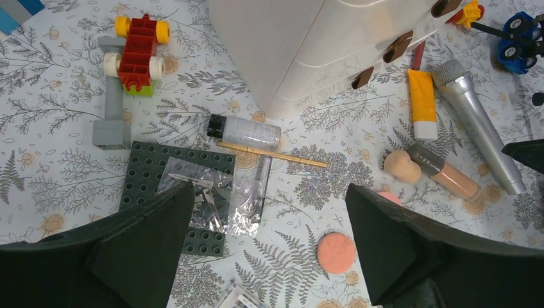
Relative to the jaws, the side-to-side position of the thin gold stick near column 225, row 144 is 6.1 centimetres to the left.
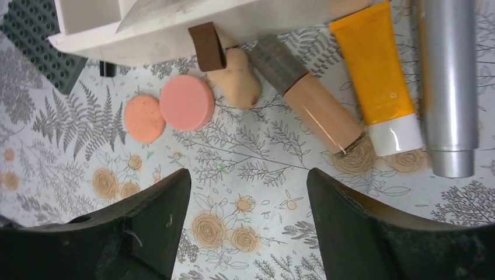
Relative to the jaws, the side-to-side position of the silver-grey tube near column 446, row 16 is 13.1 centimetres to the right.
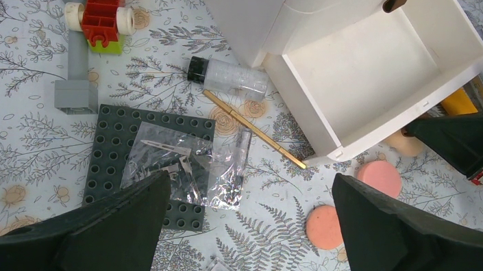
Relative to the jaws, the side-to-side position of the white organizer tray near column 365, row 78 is 15.3 centimetres to the right.
